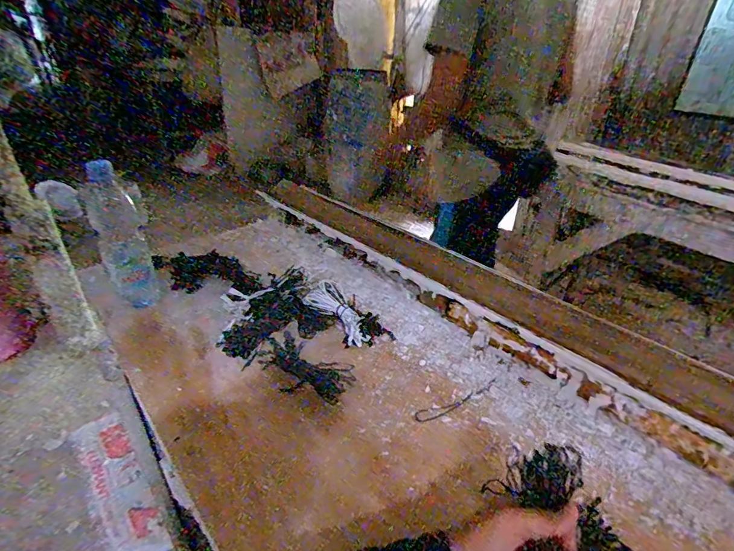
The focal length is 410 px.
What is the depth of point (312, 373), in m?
0.56
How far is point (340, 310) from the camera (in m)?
0.64
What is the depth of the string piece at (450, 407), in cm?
55.1
